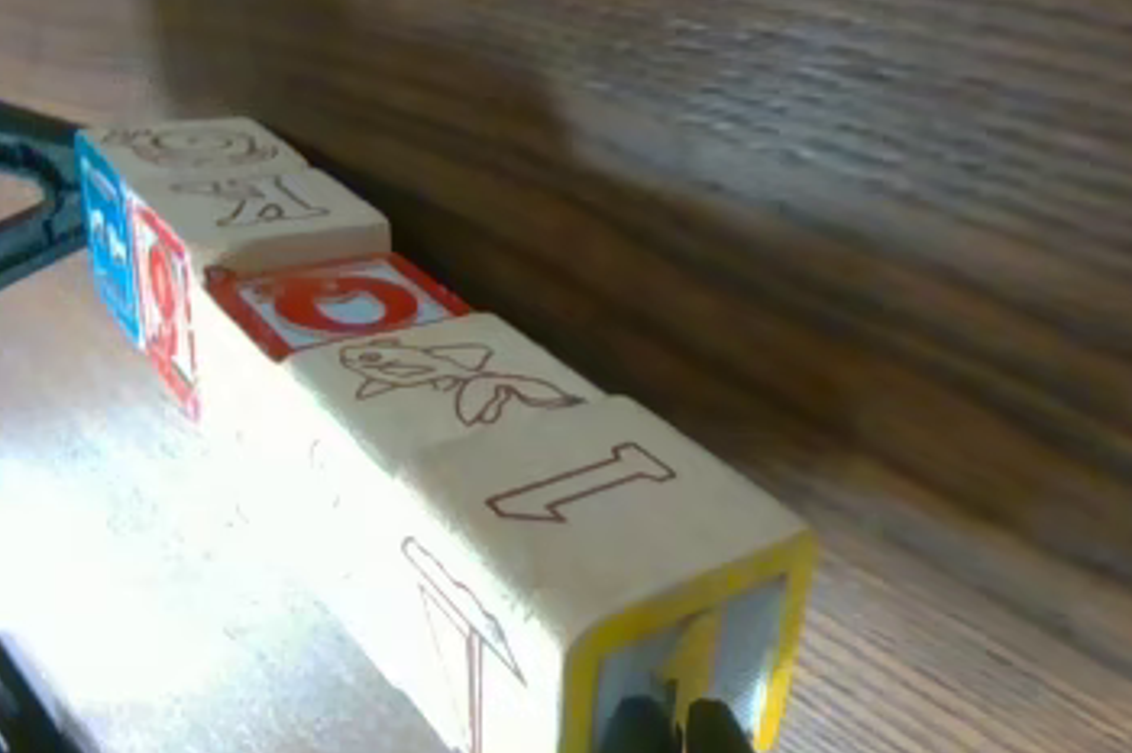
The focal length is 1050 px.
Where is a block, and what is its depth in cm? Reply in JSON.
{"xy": [564, 573], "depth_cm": 9.2}
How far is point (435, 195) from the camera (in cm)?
16.1
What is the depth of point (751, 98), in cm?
11.5
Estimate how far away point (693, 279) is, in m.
0.128
